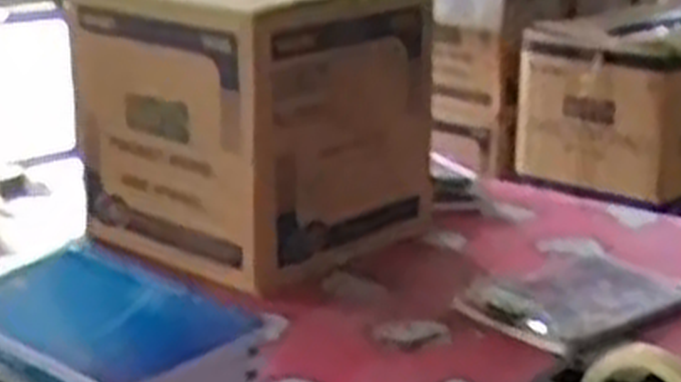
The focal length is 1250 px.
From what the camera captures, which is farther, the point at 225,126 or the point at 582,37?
the point at 582,37

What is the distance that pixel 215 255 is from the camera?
1307 millimetres

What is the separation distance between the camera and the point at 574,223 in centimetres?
151.4

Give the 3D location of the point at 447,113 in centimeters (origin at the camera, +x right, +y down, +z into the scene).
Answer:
(22.8, -16.7, 268.6)

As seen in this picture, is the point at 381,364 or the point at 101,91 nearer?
the point at 381,364

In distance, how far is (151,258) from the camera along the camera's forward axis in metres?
1.38

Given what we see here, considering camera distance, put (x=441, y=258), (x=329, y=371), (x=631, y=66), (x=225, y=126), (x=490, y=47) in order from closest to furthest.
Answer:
(x=329, y=371), (x=225, y=126), (x=441, y=258), (x=631, y=66), (x=490, y=47)

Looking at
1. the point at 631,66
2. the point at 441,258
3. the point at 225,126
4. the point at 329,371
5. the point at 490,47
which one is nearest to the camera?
the point at 329,371

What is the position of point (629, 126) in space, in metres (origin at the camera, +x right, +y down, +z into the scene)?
(0.542, -0.121, 2.331)

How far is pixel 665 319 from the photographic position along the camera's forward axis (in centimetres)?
119.6

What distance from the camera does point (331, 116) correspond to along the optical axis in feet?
4.33

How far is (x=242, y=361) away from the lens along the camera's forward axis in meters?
0.52

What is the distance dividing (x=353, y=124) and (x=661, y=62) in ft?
3.77

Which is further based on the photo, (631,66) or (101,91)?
(631,66)

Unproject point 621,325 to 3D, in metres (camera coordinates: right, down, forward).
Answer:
(0.261, 0.126, 1.154)

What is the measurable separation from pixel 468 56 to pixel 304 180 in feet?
4.46

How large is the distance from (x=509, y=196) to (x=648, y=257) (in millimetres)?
273

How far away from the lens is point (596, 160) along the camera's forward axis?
244.7cm

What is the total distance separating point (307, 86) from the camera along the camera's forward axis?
4.255ft

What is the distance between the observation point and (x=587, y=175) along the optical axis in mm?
2468

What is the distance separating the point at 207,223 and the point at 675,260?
1.661ft

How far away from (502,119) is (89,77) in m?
1.36

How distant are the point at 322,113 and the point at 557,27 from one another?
1206 mm
